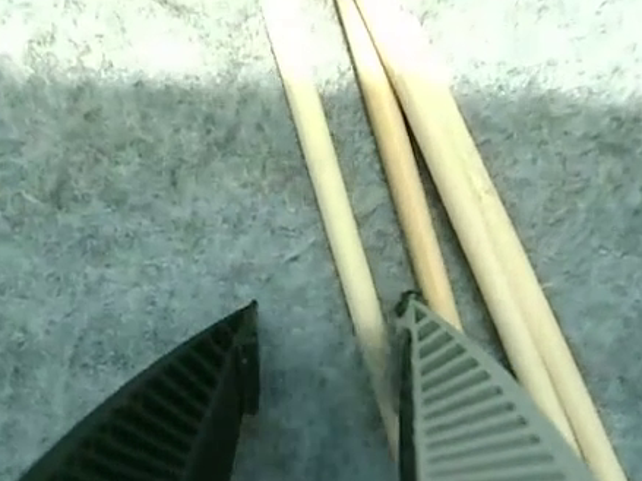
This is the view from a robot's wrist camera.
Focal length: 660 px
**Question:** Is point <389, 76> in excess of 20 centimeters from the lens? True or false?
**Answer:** false

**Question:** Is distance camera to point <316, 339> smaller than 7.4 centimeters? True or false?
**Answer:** false

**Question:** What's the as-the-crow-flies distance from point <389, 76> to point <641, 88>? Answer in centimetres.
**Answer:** ~4.7 centimeters

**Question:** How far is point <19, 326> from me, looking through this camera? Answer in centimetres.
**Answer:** 12.6 centimeters, roughly.

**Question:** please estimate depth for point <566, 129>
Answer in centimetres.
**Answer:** 12.7 centimeters, roughly.

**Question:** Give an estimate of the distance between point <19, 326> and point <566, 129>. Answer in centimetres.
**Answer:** 11.1 centimeters or so.

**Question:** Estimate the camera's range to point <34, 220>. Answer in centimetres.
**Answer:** 12.3 centimeters, roughly.

